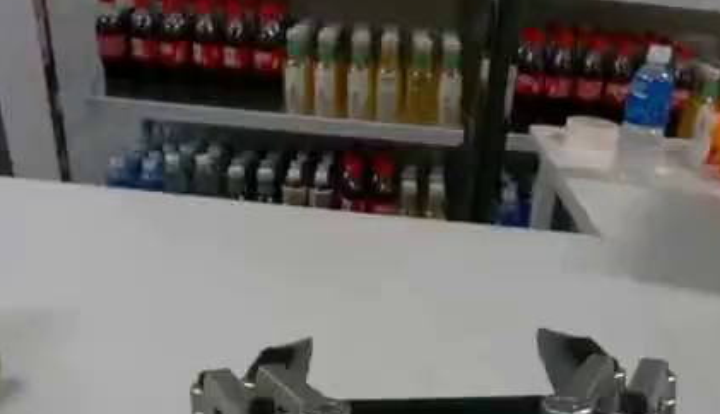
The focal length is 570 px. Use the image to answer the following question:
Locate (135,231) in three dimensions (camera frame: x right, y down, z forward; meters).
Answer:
(-0.224, 0.026, 0.593)

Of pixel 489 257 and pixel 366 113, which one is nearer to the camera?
pixel 489 257

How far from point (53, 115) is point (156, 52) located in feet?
0.866

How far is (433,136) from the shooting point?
134.4 centimetres

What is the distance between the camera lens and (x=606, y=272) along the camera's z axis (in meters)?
0.561

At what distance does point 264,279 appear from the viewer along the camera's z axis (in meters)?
0.517

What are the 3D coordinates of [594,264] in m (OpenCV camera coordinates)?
(0.249, 0.061, 0.577)

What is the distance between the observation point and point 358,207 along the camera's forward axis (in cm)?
141.7

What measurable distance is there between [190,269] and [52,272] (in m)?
0.113

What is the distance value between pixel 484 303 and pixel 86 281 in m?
0.342

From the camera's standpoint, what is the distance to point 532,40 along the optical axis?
1302 millimetres

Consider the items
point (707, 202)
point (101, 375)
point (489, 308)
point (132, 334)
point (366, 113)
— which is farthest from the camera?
point (366, 113)

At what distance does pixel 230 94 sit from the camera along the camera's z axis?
4.603 ft

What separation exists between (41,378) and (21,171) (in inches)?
81.42

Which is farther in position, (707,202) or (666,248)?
(707,202)

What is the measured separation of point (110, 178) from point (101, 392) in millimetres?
1205

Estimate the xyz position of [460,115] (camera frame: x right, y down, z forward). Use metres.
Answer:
(0.242, -0.217, 1.343)

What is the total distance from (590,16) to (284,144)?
0.894 meters

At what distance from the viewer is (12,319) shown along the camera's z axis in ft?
1.454

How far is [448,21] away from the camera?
5.249 ft

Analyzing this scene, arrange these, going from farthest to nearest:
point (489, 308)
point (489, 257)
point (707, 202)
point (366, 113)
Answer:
point (366, 113) > point (707, 202) > point (489, 257) > point (489, 308)

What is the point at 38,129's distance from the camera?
2.098 meters

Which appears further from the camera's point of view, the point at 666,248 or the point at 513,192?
the point at 513,192
